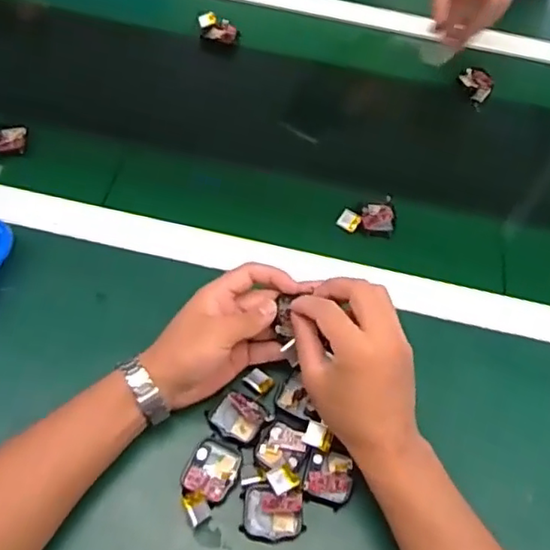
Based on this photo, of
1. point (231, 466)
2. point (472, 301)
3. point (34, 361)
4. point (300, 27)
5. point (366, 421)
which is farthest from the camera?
point (300, 27)

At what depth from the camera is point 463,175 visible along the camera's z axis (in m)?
1.290

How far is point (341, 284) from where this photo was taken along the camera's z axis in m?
0.444

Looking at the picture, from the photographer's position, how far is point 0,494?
1.331 feet

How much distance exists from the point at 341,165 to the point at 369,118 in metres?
0.127

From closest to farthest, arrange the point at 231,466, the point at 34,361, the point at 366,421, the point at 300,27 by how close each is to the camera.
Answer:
the point at 366,421 < the point at 231,466 < the point at 34,361 < the point at 300,27

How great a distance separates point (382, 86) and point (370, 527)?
102.0cm

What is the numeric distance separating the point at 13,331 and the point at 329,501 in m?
0.304

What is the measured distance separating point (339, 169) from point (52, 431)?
42.09 inches

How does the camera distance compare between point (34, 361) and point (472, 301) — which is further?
point (472, 301)

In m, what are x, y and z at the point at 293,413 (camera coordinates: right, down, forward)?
(0.015, 0.112, 0.490)

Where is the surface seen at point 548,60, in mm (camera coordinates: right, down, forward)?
(376, -295, 809)

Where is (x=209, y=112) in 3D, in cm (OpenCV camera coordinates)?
(-9.0, -22.3, 81.8)

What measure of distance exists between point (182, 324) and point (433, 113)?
38.99 inches

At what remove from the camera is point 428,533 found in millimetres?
397

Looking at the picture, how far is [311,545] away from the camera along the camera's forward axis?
17.57 inches

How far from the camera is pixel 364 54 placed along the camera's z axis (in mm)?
1228

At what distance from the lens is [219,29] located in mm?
758

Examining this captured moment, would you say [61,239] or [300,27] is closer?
[61,239]

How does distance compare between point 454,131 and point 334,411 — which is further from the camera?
point 454,131

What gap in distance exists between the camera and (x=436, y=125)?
1.283 metres

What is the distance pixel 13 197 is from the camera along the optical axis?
2.543ft

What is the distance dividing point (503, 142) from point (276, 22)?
521mm
